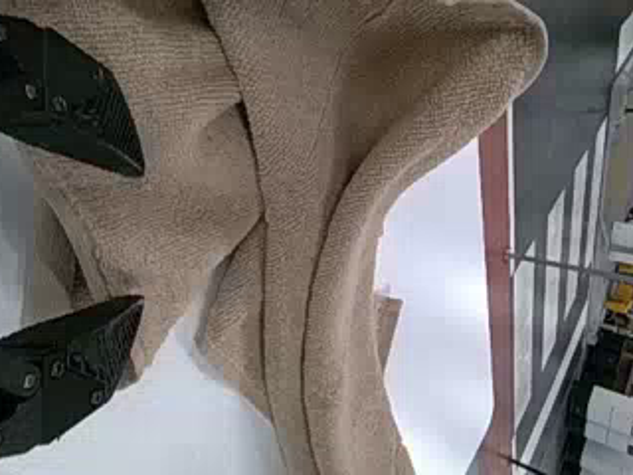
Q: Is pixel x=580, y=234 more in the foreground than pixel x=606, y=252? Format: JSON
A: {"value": true}
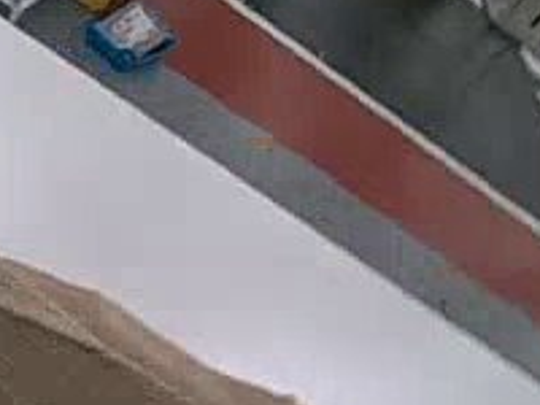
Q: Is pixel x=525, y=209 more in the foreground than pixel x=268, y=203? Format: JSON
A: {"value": false}
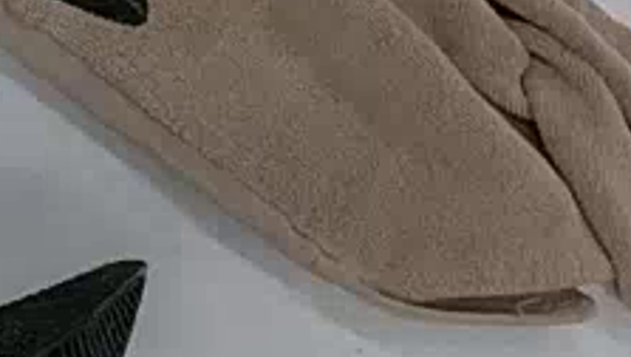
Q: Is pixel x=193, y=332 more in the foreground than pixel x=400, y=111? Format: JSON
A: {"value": true}
